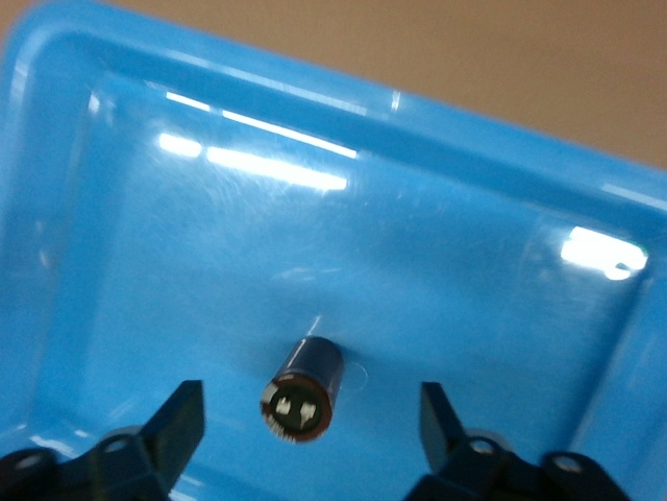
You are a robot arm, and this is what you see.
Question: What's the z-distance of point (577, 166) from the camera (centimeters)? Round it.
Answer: 15 centimeters

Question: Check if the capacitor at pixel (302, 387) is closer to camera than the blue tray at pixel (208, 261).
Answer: yes

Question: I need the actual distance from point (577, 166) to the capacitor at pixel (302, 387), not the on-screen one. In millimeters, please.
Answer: 137 millimeters

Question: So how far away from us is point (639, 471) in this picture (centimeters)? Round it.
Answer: 18 centimeters

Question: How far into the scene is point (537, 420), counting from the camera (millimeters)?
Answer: 199 millimeters

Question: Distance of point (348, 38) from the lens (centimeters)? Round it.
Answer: 19 centimeters

